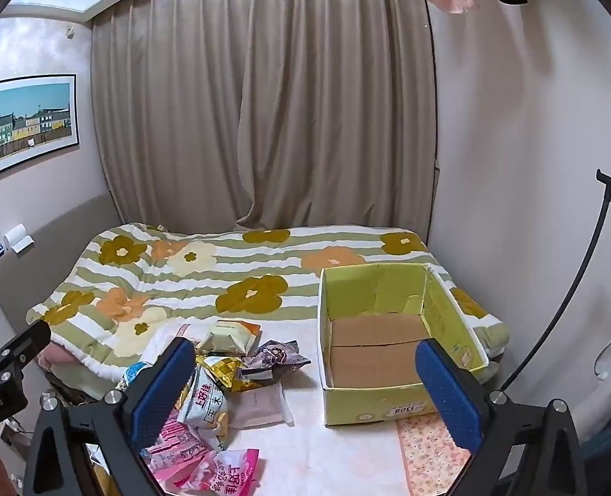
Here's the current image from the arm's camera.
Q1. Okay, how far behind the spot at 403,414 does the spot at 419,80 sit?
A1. 0.879 m.

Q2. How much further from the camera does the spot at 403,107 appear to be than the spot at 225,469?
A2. 1.032 m.

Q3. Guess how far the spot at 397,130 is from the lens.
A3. 1.366 m.

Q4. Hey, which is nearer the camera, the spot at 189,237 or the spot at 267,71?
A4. The spot at 267,71.

